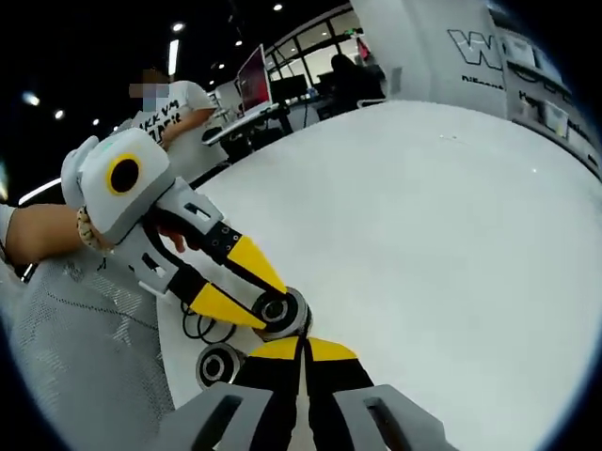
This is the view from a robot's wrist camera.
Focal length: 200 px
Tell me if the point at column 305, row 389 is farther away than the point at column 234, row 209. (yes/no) no
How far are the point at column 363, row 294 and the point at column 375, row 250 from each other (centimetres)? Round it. 4 cm
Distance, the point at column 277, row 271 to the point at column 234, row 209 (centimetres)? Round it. 17 cm
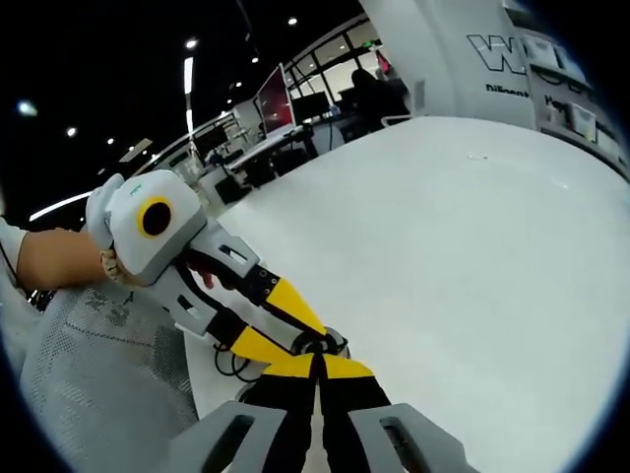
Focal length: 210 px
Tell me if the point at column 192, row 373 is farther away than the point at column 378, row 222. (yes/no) no
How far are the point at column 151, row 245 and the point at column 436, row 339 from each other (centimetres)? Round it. 20 cm
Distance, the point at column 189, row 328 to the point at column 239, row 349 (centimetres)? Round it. 4 cm
